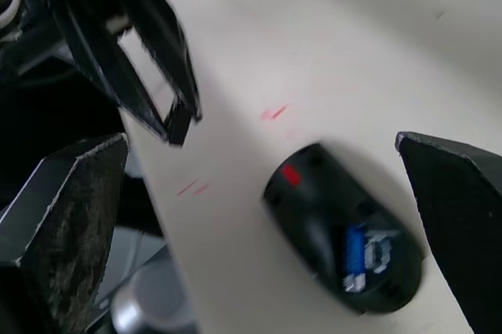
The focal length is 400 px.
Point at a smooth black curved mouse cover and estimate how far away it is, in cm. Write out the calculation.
Pixel: (316, 202)
Edge pixels: (277, 171), (410, 300)
Size in the image = √((410 - 277)² + (300 - 171)²) = 185 px
Physical size ≈ 10.1 cm
Depth = focal length × physical size / size in the image = 400 × 10.1 / 185 = 21.8 cm
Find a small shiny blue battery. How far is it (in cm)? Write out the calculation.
Pixel: (354, 282)
Edge pixels: (354, 226), (354, 292)
Size in the image = 292 - 226 = 66 px
Physical size ≈ 3.4 cm
Depth = focal length × physical size / size in the image = 400 × 3.4 / 66 = 20.6 cm
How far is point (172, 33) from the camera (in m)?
0.137
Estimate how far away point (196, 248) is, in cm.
29.1
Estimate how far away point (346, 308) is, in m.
0.223
